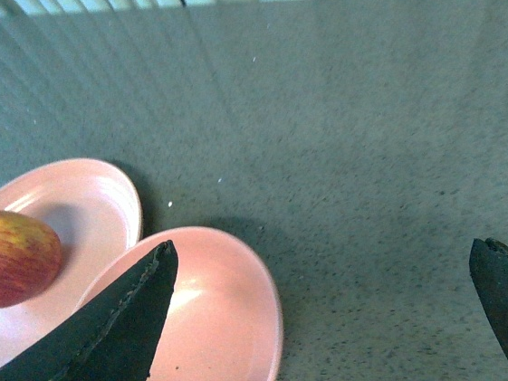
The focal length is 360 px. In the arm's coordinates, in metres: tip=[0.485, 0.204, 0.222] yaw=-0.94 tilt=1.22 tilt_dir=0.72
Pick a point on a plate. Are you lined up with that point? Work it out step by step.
Plate: at (223, 327)
Going straight down, the gripper lands at: (356, 367)
Gap right in the image ≈ -0.090 m
Gap up in the image ≈ 0.027 m
Image right, in the arm's axes = (cos(yaw), sin(yaw)) = (cos(-0.94), sin(-0.94)) = (0.590, -0.808)
Image up, in the arm's axes = (-sin(yaw), cos(yaw)) = (0.808, 0.590)
Move = gap right · image right + gap up · image up = -0.090 · (0.590, -0.808) + 0.027 · (0.808, 0.590) = (-0.031, 0.089) m
New position = tip + move = (0.485, 0.204) + (-0.031, 0.089) = (0.454, 0.293) m
Distance to move = √((-0.031)² + 0.089²) = 0.094 m
Lined up (within 0.02 m)? 0.094 ≥ 0.02, so no
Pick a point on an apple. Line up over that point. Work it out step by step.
Apple: at (25, 244)
Going straight down, the gripper lands at: (356, 367)
Gap right in the image ≈ -0.238 m
Gap up in the image ≈ 0.081 m
Image right, in the arm's axes = (cos(yaw), sin(yaw)) = (cos(-0.94), sin(-0.94)) = (0.590, -0.808)
Image up, in the arm's axes = (-sin(yaw), cos(yaw)) = (0.808, 0.590)
Move = gap right · image right + gap up · image up = -0.238 · (0.590, -0.808) + 0.081 · (0.808, 0.590) = (-0.075, 0.240) m
New position = tip + move = (0.485, 0.204) + (-0.075, 0.240) = (0.410, 0.444) m
Distance to move = √((-0.075)² + 0.240²) = 0.251 m
Lined up before moving (within 0.02 m)? 0.251 ≥ 0.02, so no
